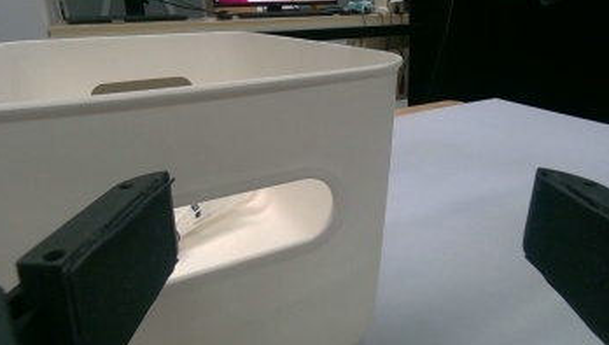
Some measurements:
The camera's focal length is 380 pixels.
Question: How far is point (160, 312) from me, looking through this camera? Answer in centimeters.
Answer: Depth: 13.0cm.

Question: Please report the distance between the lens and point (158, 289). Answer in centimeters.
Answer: Roughly 8.2cm from the viewpoint.

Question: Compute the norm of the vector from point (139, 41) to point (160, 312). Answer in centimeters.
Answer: Roughly 26.2cm in a straight line.

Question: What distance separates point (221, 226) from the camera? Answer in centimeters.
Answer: 30.7cm.

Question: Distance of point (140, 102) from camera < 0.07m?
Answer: No

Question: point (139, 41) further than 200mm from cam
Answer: Yes

